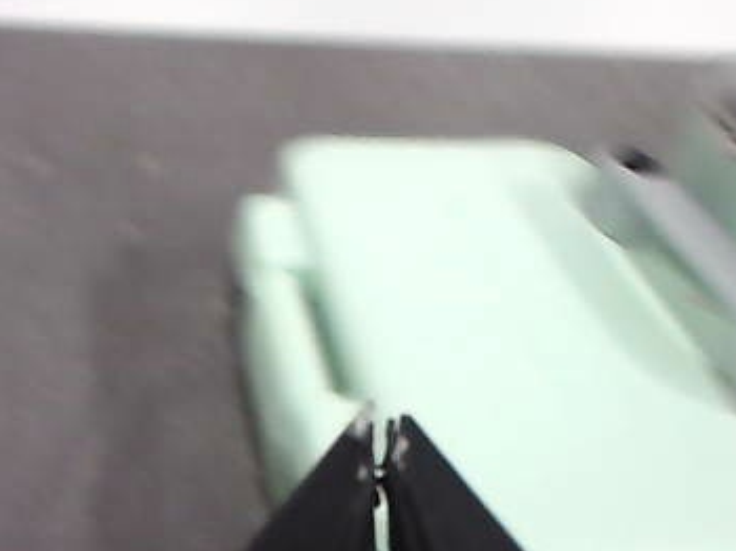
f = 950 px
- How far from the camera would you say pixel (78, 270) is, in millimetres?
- 494 millimetres
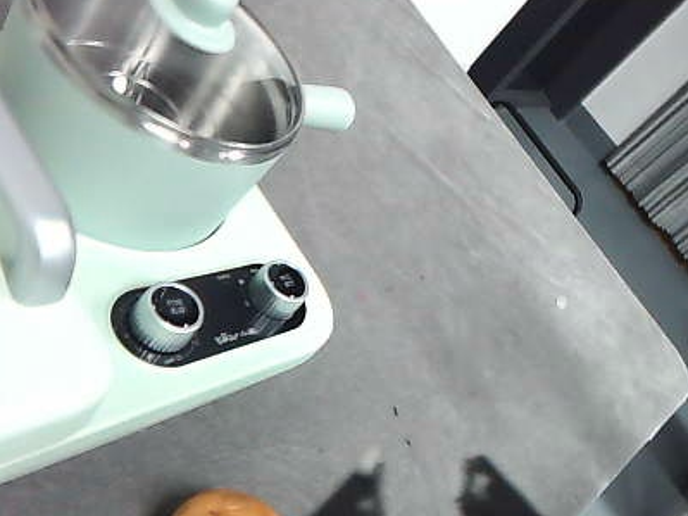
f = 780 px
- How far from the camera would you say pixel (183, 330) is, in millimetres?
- 415 millimetres
